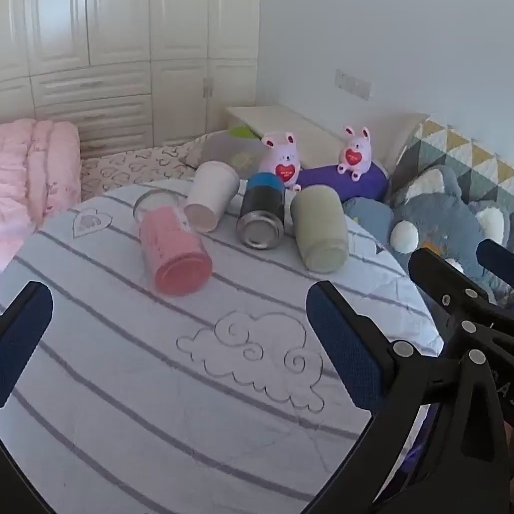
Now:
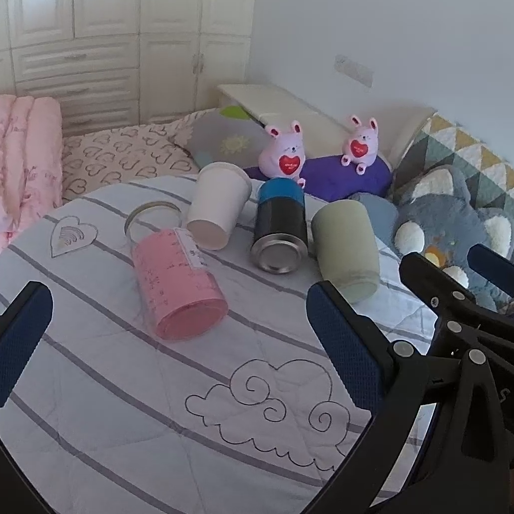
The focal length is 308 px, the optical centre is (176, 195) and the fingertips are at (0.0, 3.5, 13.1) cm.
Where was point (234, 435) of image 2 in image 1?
[216, 369]
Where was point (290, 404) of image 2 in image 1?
[267, 348]
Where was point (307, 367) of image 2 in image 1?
[284, 319]
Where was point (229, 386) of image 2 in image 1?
[214, 330]
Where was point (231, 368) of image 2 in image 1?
[216, 317]
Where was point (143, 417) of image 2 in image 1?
[140, 351]
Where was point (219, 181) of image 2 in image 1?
[210, 174]
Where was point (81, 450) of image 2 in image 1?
[87, 378]
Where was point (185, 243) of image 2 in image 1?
[179, 216]
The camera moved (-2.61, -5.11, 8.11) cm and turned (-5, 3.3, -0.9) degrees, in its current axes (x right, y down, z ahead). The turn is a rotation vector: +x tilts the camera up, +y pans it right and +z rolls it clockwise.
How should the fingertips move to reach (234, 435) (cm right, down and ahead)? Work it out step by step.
Match in image 1: (216, 369)
Lens distortion: too large to triangulate
Estimated depth ≈ 18.7 cm
Right of the camera ≈ 4.6 cm
Down from the camera ≈ 19.2 cm
From the fingertips = (right, down, depth) − fingertips = (4.6, 19.2, 18.7) − (0.0, 3.5, 13.1) = (4.6, 15.7, 5.6) cm
Between the fingers? no
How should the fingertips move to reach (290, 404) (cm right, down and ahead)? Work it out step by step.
Match in image 1: (267, 348)
Lens distortion: too large to triangulate
Estimated depth ≈ 20.6 cm
Right of the camera ≈ 9.8 cm
Down from the camera ≈ 18.0 cm
From the fingertips = (right, down, depth) − fingertips = (9.8, 18.0, 20.6) − (0.0, 3.5, 13.1) = (9.8, 14.5, 7.5) cm
Between the fingers? no
